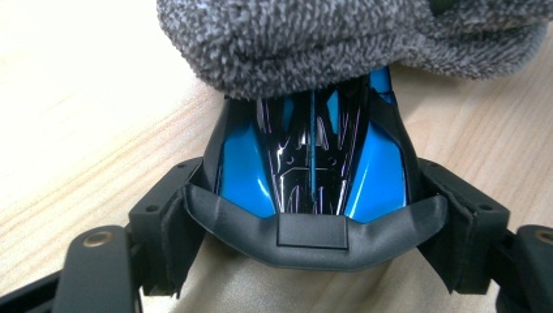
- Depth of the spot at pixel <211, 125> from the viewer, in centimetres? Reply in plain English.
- The range from the camera to the spot at pixel <211, 125> is 12.6 centimetres.
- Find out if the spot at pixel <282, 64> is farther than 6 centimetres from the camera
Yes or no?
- Yes.
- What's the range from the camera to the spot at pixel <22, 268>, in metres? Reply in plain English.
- The depth of the spot at pixel <22, 268> is 0.096 metres.
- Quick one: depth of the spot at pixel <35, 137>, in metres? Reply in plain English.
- From where the picture was taken, the spot at pixel <35, 137> is about 0.123 metres away.
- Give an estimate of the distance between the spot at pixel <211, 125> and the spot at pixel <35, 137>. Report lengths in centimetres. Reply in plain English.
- The distance of the spot at pixel <211, 125> from the spot at pixel <35, 137> is about 7.7 centimetres.
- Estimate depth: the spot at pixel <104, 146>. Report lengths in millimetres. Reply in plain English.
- The distance between the lens and the spot at pixel <104, 146> is 120 millimetres.
